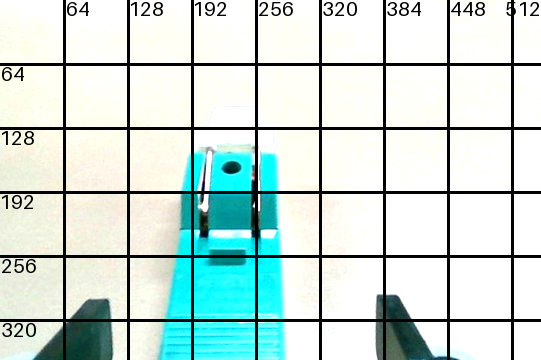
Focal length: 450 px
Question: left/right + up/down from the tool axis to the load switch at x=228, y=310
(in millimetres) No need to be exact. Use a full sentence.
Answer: Pointing the fingers straight at the load switch at x=228, y=310 calls for a shift of 6 mm left and 1 mm down.

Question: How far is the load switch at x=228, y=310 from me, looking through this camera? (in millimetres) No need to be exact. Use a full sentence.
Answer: The load switch at x=228, y=310 lies at roughly 163 mm from the camera.

